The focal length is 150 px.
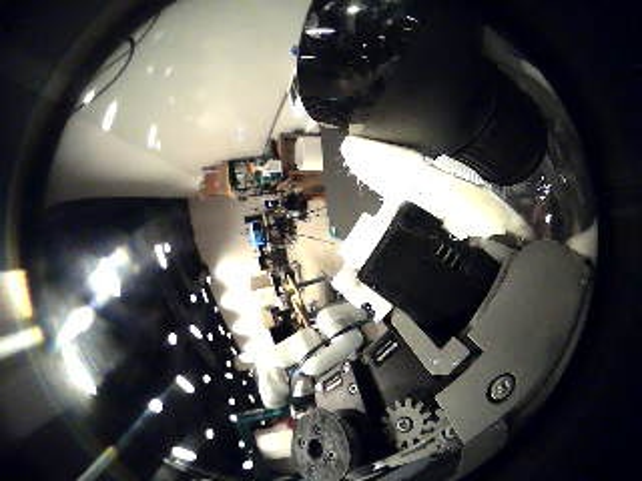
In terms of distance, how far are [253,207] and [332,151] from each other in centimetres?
554.9

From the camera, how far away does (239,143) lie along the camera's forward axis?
1437 millimetres

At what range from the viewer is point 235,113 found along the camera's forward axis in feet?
2.862

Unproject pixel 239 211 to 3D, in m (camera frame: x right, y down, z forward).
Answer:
(-3.062, -0.993, 5.482)

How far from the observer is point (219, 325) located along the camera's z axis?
503.5 cm

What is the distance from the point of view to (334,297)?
291.3cm

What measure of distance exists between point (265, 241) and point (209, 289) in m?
3.525

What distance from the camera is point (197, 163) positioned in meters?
1.683

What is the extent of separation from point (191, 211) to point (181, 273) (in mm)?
2574

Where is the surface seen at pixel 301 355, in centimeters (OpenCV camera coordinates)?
(-4.6, 33.7, 35.9)

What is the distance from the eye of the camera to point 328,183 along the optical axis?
0.761 metres

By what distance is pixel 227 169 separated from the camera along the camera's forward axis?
190.4 cm

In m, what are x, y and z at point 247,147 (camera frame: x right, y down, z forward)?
(-0.862, -1.097, 1.584)

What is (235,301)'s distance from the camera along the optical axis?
5.628 meters

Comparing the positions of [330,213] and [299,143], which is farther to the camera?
[299,143]

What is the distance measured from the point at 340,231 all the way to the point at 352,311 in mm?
387

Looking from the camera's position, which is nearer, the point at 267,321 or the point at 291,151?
the point at 291,151

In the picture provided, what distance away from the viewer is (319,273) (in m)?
3.279

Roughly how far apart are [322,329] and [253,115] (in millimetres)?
1487

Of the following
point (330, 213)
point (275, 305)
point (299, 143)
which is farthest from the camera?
point (275, 305)

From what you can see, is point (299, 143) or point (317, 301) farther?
point (317, 301)

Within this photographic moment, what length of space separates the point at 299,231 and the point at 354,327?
372.3 centimetres

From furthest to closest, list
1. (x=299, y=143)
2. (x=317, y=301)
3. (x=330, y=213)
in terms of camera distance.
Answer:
(x=317, y=301) → (x=299, y=143) → (x=330, y=213)
